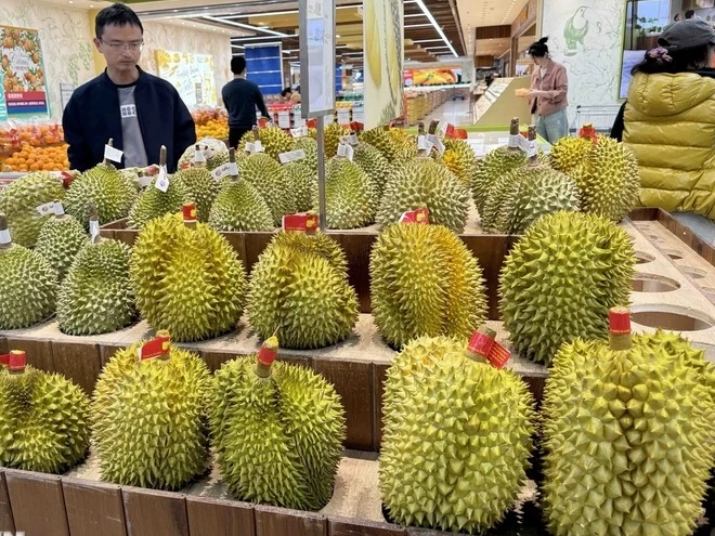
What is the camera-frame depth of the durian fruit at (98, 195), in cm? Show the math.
Edges: (65, 194), (137, 194)
Physical size across the line of sight ≈ 29.5 cm
Size in the image = 137 - 65 = 72 px
Focal length ≈ 610 px
Depth = focal length · physical size / size in the image = 610 · 29.5 / 72 = 249.9 cm
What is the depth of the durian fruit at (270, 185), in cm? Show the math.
Edges: (249, 153), (291, 213)
Physical size across the line of sight ≈ 28.9 cm
Size in the image = √((291 - 249)² + (213 - 153)²) = 73 px
Depth = focal length · physical size / size in the image = 610 · 28.9 / 73 = 241.5 cm
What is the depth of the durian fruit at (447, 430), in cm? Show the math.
Edges: (483, 326), (483, 533)
Physical size across the line of sight ≈ 36.9 cm
Size in the image = 533 - 326 = 207 px
Depth = focal length · physical size / size in the image = 610 · 36.9 / 207 = 108.7 cm
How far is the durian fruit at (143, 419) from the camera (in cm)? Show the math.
Edges: (162, 330), (162, 490)
Physical size across the line of sight ≈ 35.1 cm
Size in the image = 490 - 330 = 160 px
Depth = focal length · physical size / size in the image = 610 · 35.1 / 160 = 133.8 cm
